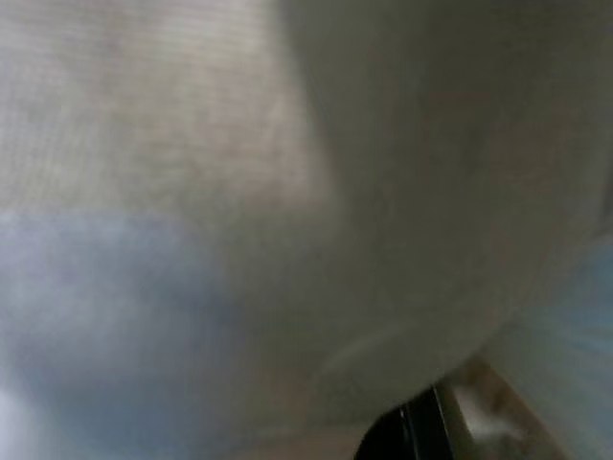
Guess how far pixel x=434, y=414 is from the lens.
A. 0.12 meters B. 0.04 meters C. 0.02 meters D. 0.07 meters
D.

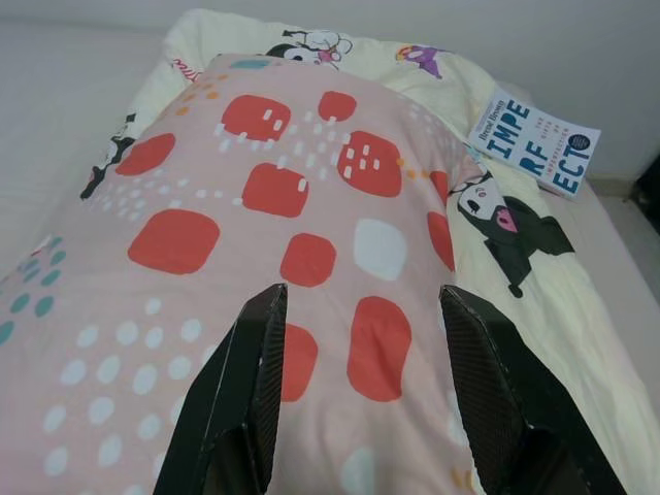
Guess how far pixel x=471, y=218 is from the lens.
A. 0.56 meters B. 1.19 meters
A.

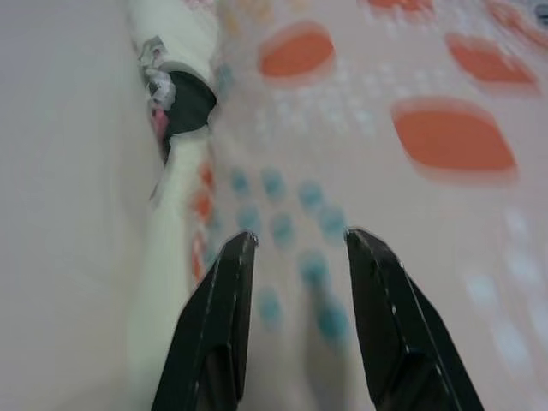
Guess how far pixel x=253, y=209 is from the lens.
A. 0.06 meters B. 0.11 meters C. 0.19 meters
C.

